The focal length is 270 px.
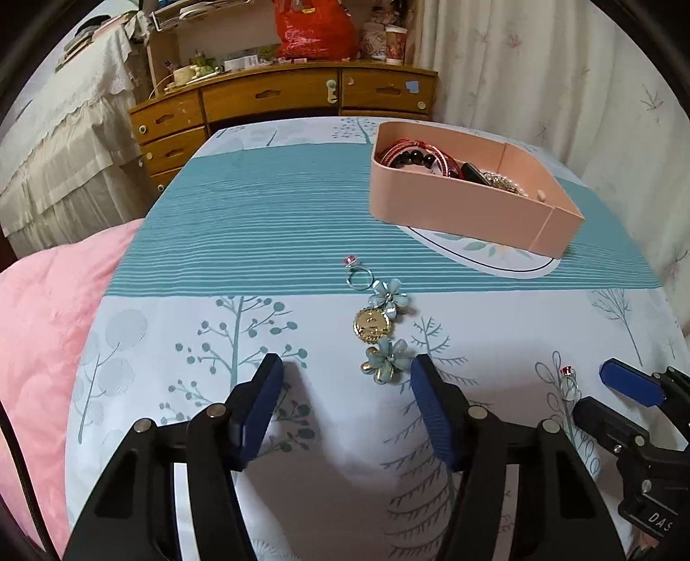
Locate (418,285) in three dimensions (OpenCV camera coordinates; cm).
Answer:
(4.6, -0.4, 15.8)

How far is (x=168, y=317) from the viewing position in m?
0.142

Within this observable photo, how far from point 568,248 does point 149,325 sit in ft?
1.167

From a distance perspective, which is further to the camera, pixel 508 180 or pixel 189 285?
pixel 508 180

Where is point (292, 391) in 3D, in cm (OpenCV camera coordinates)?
(-2.4, 4.7, 12.0)

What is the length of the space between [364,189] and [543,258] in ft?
0.556

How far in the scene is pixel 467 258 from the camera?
17.4cm

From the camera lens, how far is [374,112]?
2.593 feet

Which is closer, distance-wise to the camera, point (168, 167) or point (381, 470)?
point (381, 470)

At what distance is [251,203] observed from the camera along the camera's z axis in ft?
0.693

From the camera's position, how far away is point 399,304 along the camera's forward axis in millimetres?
145

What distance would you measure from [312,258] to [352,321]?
5.4 cm

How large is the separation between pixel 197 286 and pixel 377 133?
19.1cm

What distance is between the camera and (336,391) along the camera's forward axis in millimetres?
120

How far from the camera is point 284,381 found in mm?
122

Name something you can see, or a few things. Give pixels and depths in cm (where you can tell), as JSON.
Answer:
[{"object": "pink box", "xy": [457, 203], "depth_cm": 16.6}, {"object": "flower-and-gold-coin brooch", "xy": [382, 330], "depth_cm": 13.7}, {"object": "pink quilt", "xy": [43, 328]}, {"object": "red stone", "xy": [568, 384]}, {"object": "wooden desk", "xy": [276, 99], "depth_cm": 71.8}, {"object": "pink stone", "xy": [357, 276], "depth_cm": 16.2}]

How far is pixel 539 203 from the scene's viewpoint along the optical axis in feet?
0.478
